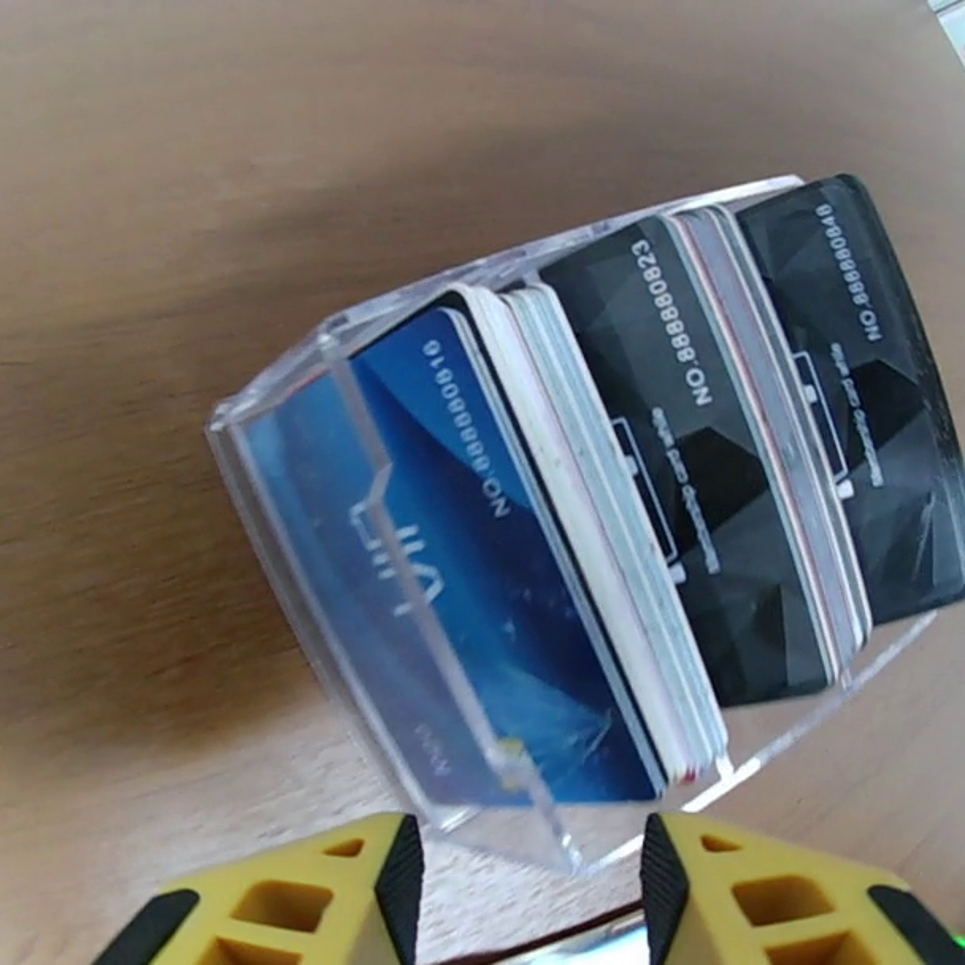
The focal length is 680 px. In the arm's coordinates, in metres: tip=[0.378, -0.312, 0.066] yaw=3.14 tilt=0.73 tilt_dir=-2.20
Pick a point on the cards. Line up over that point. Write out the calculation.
Cards: at (649, 475)
Where the gripper would land: (531, 808)
Offset right in the picture ≈ 0.012 m
Offset up in the picture ≈ 0.052 m
Picture right, in the arm's axes = (cos(yaw), sin(yaw)) = (cos(3.14), sin(3.14)) = (-1.000, 0.002)
Picture up, in the arm's axes = (-sin(yaw), cos(yaw)) = (-0.002, -1.000)
Move = offset right × picture right + offset up × picture up = 0.012 × (-1.000, 0.002) + 0.052 × (-0.002, -1.000) = (-0.012, -0.052) m
Goal = tip + move = (0.378, -0.312) + (-0.012, -0.052) = (0.366, -0.364) m
Length of the move = √((-0.012)² + (-0.052)²) = 0.053 m
Lined up before moving (within 0.02 m)? 0.053 ≥ 0.02, so no
